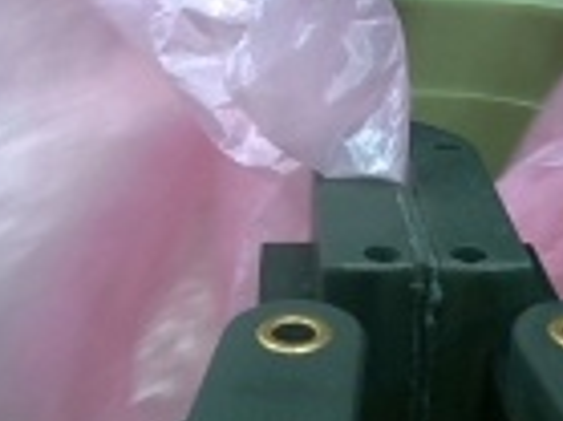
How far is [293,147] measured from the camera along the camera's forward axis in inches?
4.71

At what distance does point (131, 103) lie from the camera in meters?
0.128

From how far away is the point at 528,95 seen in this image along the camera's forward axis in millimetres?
243

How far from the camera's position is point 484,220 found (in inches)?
3.69

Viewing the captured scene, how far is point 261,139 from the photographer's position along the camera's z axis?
0.121m

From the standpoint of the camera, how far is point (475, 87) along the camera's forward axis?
0.250 meters

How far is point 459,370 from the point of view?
0.084 meters

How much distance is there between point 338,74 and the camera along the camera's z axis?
0.121 meters

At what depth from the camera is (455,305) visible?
0.270ft
